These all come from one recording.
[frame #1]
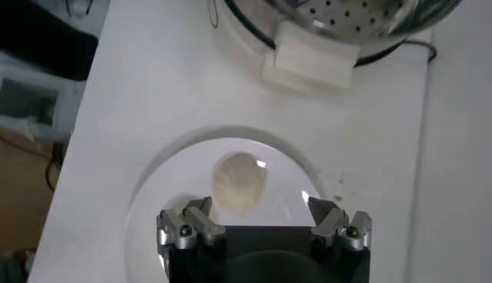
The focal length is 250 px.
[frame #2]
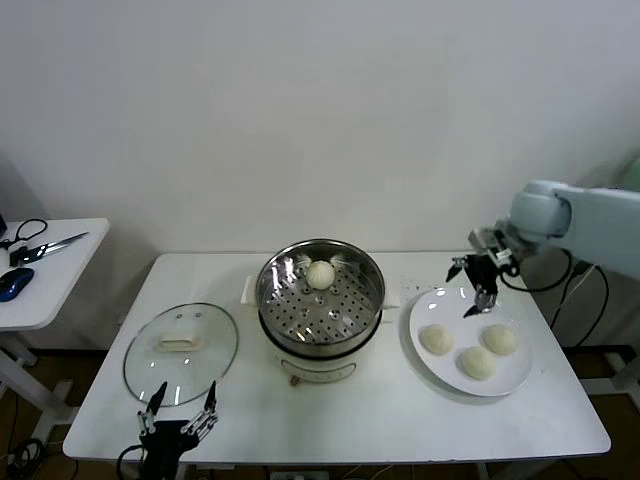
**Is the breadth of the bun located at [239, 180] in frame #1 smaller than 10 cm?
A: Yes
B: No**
A

